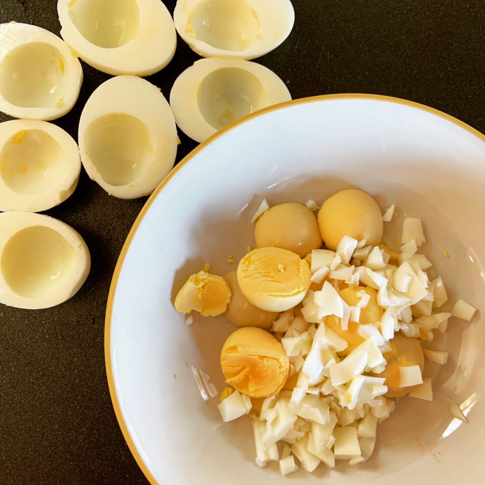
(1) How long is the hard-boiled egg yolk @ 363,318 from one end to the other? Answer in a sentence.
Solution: The object referred to as the hard-boiled egg yolk @ 363,318 is roughly 3.1 cm long.
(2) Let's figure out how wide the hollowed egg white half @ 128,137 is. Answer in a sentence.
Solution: The hollowed egg white half @ 128,137 measures 4.7 cm across.
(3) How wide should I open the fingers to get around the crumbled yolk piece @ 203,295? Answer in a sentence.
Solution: The real width of the crumbled yolk piece @ 203,295 is roughly 2.5 cm.
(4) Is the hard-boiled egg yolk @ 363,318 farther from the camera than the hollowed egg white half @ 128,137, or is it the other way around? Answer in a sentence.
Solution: Between the hard-boiled egg yolk @ 363,318 and the hollowed egg white half @ 128,137, the object deeper in the scene is the hollowed egg white half.
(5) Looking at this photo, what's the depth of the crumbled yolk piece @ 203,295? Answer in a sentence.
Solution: Along the camera's viewing axis, the crumbled yolk piece @ 203,295 is 25.2 cm out.
